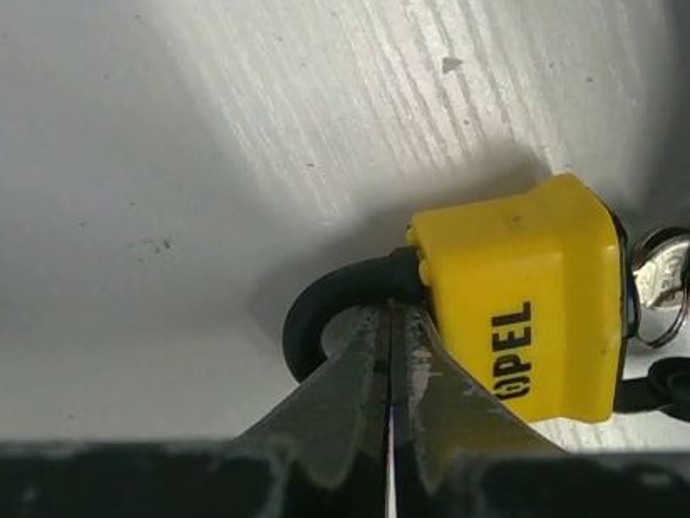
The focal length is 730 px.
Estimate how far from the lens the spot at pixel (176, 259) is. (in cm) Return JSON.
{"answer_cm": 14.1}

how far the spot at pixel (109, 44) from the spot at pixel (67, 136)
(in cm) Return JSON.
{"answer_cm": 1.8}

From where the camera stands, is the spot at pixel (109, 44) or the spot at pixel (190, 322) closer? Return JSON.
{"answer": "spot at pixel (109, 44)"}

Would the spot at pixel (329, 89) be more than 8 centimetres from the camera in this shot? Return JSON.
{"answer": true}

Please report the distance between the lens and the spot at pixel (565, 134). (in cm) Return JSON.
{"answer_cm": 14.7}

Compute the depth of the spot at pixel (67, 136) in camera coordinates. (in cm) Return JSON.
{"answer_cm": 13.0}

